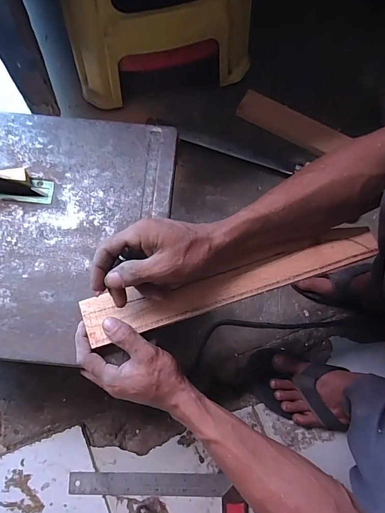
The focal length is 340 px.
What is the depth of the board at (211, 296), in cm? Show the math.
Edge pixels: (85, 326), (374, 238)
True span: about 36.4 cm
Span in pixels = sqrt((374 - 85)^2 + (326 - 238)^2) = 302 px
Distance = focal length * true span / span in pixels = 340 * 36.4 / 302 = 41.0 cm
